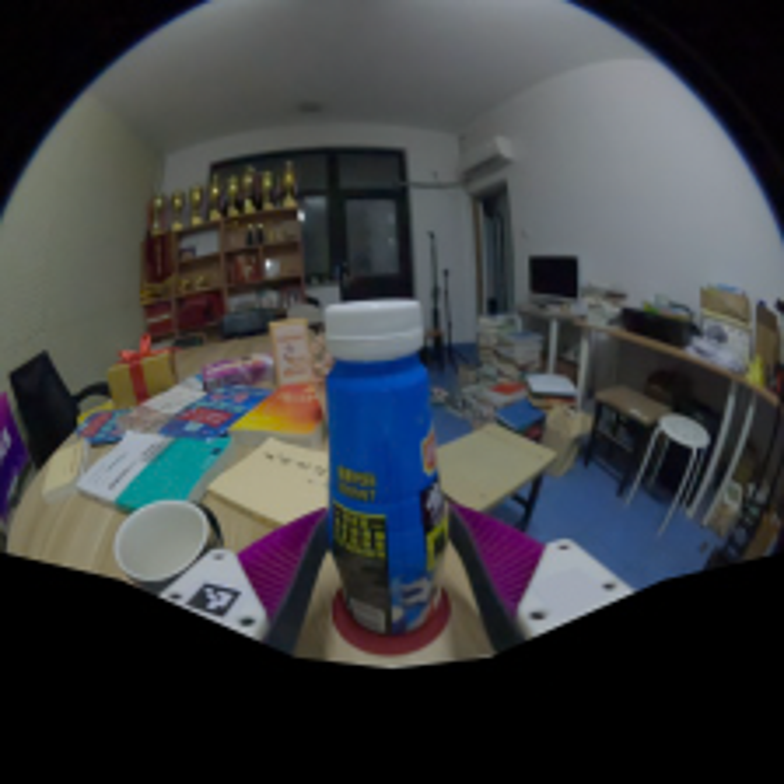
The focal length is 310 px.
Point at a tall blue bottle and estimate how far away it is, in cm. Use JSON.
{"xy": [386, 509], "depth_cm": 11.0}
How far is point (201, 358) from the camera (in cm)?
115.2
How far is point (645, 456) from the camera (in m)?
1.036
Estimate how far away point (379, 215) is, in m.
3.094
